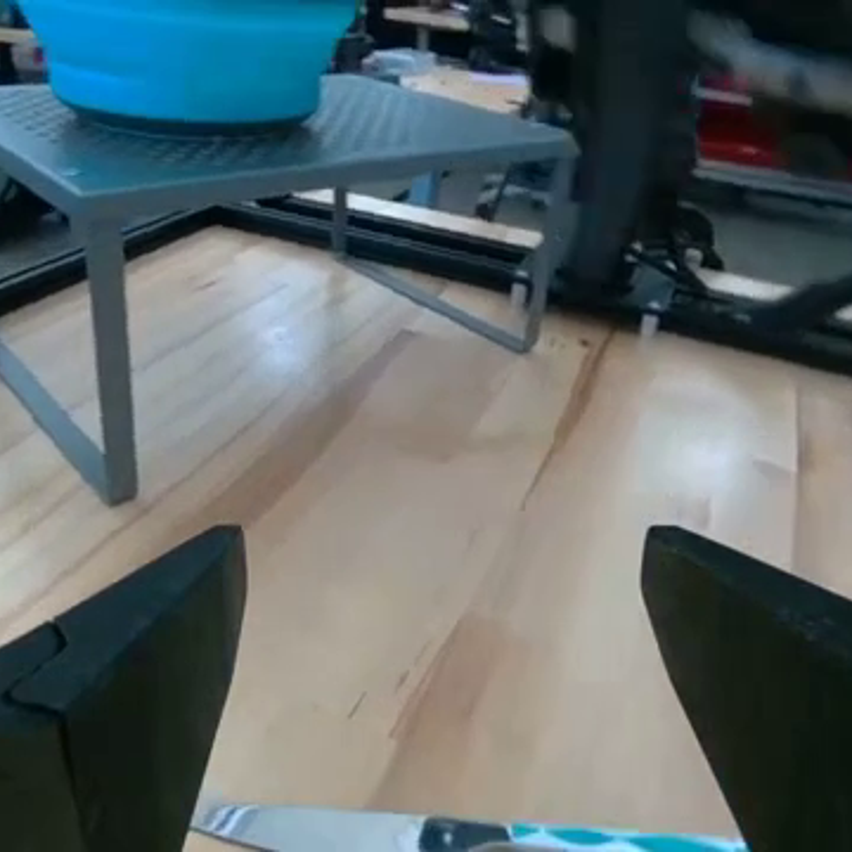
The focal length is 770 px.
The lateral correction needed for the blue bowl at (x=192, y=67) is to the left.
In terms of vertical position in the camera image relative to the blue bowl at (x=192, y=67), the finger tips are further down.
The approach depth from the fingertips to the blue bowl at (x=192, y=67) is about 0.28 m.
